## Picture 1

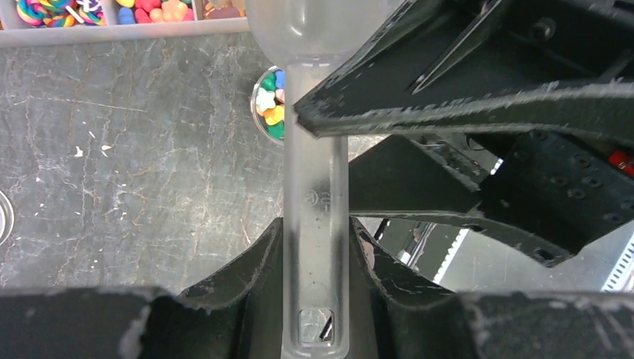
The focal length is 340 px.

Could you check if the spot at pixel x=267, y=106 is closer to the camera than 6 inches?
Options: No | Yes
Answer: No
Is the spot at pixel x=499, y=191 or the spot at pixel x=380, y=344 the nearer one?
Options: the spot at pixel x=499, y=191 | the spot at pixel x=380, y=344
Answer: the spot at pixel x=380, y=344
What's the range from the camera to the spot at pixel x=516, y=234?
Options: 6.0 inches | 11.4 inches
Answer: 6.0 inches
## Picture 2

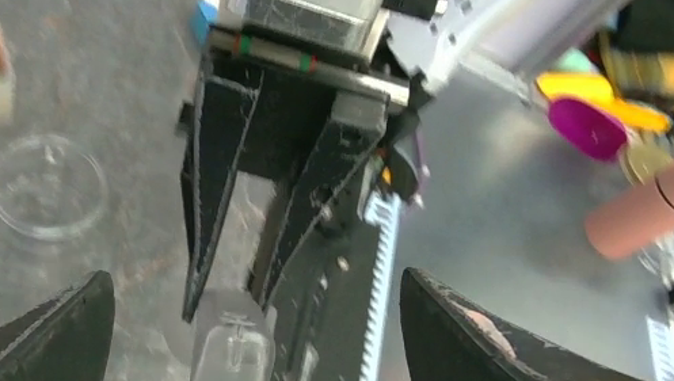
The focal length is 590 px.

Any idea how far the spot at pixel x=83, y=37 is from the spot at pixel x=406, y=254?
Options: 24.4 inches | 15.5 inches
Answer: 15.5 inches
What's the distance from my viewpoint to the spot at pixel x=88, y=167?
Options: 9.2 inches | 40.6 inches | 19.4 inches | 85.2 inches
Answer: 19.4 inches
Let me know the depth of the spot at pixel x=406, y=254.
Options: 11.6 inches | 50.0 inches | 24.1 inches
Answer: 24.1 inches
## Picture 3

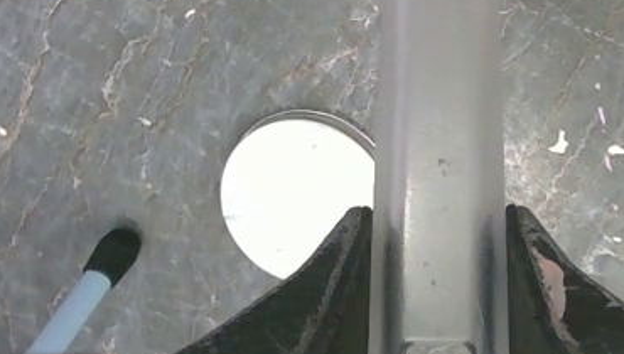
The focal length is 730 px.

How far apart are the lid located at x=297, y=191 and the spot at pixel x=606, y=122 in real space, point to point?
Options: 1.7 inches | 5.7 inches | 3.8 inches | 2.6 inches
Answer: 5.7 inches
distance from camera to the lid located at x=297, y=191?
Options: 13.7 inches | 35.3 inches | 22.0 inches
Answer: 13.7 inches
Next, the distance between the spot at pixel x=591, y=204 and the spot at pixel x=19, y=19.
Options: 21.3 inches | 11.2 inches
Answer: 11.2 inches
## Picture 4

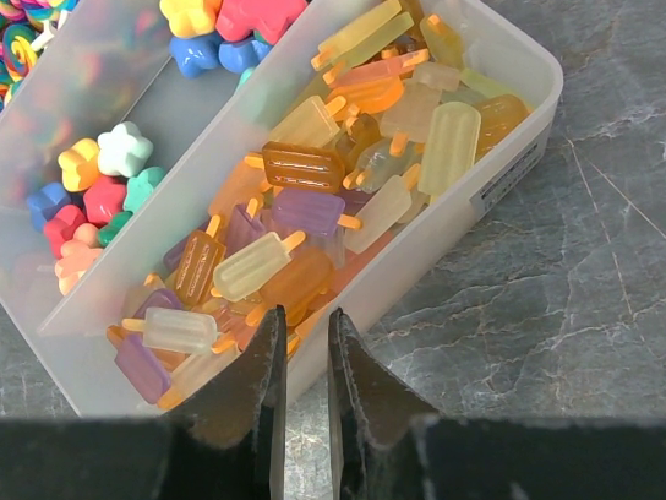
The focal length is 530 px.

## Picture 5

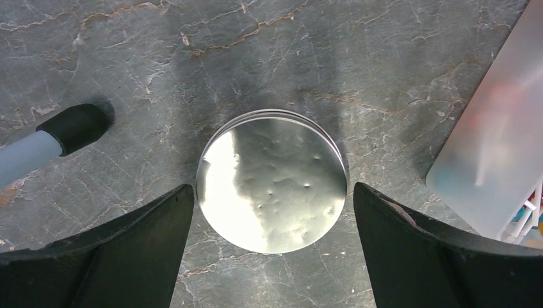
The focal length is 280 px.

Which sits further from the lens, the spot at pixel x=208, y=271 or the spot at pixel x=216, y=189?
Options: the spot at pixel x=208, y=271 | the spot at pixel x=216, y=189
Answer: the spot at pixel x=208, y=271
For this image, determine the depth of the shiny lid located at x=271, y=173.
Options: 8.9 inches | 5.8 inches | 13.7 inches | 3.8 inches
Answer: 5.8 inches
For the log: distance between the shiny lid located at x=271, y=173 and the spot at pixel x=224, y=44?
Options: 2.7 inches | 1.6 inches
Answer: 2.7 inches
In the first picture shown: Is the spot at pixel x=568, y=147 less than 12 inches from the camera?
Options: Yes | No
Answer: Yes
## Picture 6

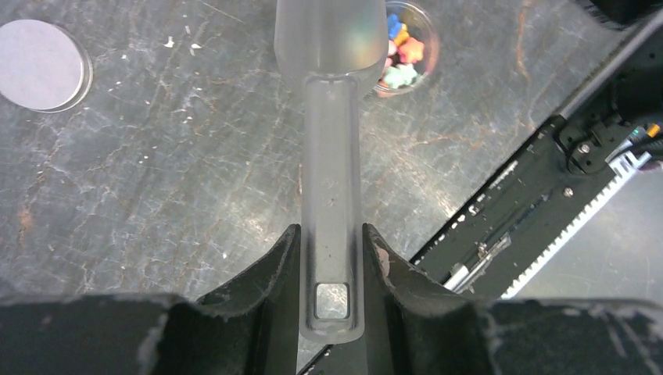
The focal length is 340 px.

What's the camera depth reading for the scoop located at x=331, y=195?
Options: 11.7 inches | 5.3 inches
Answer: 5.3 inches
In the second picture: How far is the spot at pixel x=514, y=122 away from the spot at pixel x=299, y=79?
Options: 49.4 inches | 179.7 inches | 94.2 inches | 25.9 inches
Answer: 25.9 inches
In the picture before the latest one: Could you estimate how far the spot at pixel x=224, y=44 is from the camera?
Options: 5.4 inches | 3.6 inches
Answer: 5.4 inches
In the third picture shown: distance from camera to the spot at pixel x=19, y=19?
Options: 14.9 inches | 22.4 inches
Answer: 14.9 inches
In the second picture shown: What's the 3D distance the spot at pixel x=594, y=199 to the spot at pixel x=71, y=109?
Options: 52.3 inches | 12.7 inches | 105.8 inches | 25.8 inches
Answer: 25.8 inches
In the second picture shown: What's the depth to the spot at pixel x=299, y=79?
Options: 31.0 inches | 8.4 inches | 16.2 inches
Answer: 8.4 inches
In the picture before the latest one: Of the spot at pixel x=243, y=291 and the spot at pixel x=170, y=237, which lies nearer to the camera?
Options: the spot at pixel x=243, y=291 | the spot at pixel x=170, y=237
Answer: the spot at pixel x=170, y=237
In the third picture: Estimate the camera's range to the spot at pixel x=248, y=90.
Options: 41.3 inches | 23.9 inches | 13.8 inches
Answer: 13.8 inches
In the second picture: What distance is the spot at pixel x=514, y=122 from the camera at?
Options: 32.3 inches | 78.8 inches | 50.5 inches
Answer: 32.3 inches
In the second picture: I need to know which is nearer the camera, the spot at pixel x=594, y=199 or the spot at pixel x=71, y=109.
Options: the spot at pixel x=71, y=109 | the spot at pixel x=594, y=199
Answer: the spot at pixel x=71, y=109
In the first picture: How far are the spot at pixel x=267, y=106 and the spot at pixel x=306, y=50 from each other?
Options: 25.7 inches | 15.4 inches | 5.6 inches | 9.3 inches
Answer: 9.3 inches
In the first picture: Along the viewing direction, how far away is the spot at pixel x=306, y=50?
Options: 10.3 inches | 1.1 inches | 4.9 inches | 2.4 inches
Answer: 4.9 inches
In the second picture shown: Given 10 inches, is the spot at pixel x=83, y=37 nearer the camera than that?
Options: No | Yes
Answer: No
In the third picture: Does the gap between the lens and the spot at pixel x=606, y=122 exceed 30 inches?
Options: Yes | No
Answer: No
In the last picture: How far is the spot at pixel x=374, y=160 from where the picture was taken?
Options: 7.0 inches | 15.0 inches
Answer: 15.0 inches
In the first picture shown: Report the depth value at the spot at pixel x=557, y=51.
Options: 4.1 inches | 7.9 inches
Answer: 4.1 inches
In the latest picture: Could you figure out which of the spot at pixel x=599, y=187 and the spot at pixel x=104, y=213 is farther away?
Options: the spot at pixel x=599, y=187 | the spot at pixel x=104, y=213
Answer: the spot at pixel x=599, y=187
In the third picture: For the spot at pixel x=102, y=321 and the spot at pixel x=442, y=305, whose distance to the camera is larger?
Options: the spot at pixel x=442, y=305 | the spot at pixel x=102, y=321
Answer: the spot at pixel x=102, y=321
